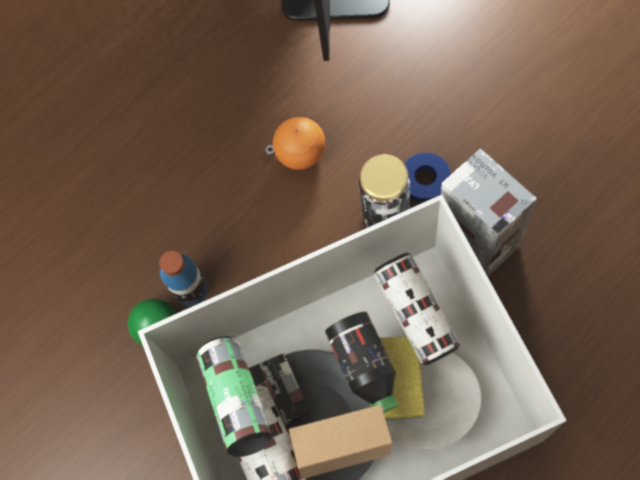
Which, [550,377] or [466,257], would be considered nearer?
[466,257]

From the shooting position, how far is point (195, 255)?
4.103ft

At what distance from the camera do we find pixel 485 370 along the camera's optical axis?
45.44 inches

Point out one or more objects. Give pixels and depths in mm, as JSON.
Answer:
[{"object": "bottle", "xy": [363, 360], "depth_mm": 1039}, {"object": "can", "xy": [416, 308], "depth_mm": 1061}]

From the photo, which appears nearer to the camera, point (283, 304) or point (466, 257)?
point (466, 257)

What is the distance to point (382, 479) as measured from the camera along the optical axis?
1.117 meters

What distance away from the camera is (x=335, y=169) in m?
1.279

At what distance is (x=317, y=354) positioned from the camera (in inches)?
45.70

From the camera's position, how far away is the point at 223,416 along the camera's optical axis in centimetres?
98.3

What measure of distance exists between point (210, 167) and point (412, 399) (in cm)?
46.5

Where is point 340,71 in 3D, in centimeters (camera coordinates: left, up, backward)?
(-3.1, 25.7, -133.6)

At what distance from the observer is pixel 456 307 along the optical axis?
1187mm

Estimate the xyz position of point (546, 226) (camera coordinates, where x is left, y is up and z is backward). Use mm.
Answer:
(-315, 19, -1220)

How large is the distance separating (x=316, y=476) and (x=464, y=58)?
0.651 meters

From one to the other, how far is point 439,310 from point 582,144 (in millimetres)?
372

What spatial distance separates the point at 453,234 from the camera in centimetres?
107.6

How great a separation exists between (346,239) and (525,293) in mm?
289

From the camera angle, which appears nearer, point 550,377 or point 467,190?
point 467,190
